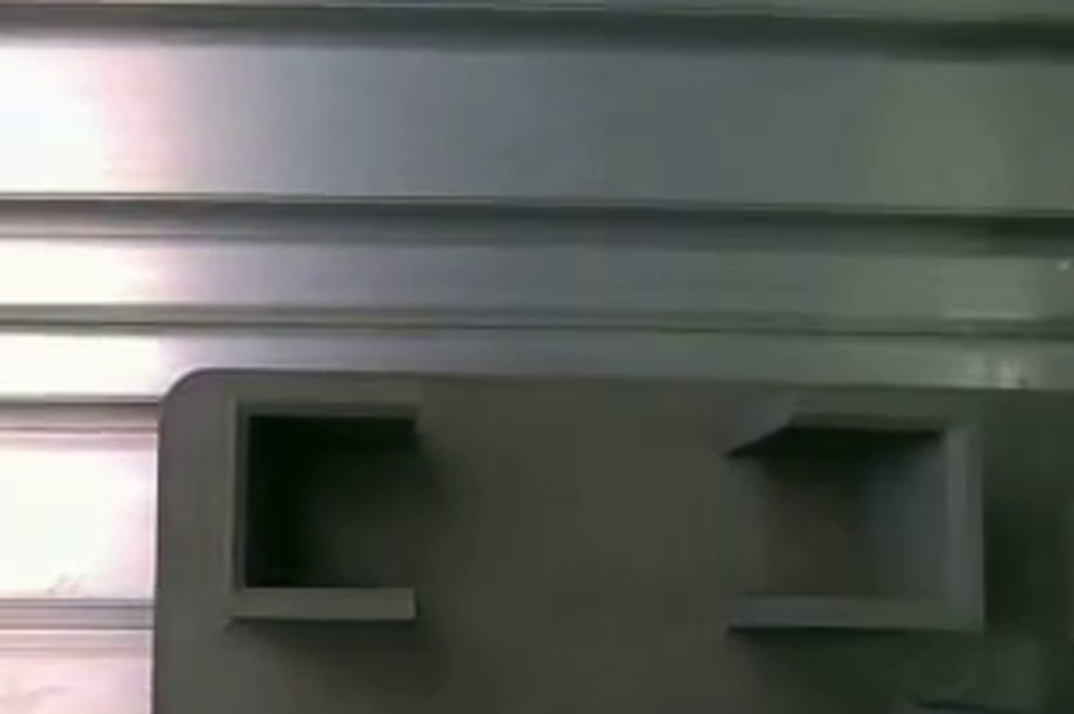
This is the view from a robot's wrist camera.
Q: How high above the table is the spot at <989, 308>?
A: about 0.0 centimetres
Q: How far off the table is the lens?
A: about 27.1 centimetres
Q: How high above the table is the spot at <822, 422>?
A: about 4.2 centimetres
